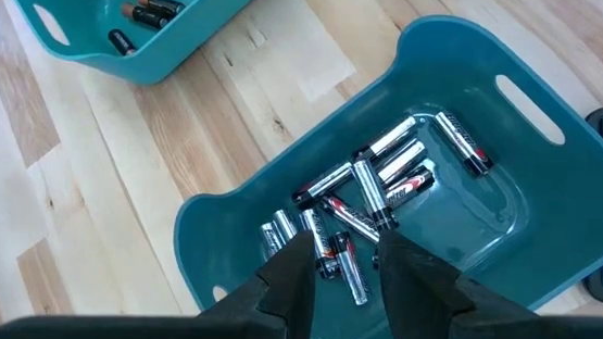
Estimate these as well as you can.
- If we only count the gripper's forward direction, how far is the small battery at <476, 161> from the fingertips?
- The small battery at <476, 161>: 12 cm.
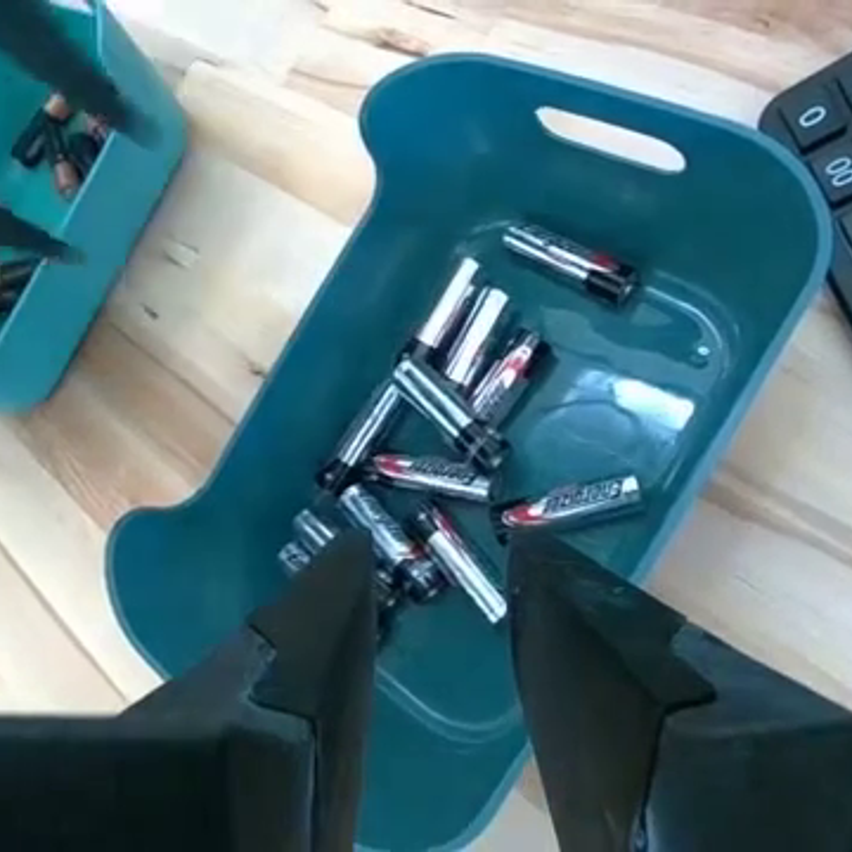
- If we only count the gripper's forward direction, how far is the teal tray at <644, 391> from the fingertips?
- The teal tray at <644, 391>: 15 cm.
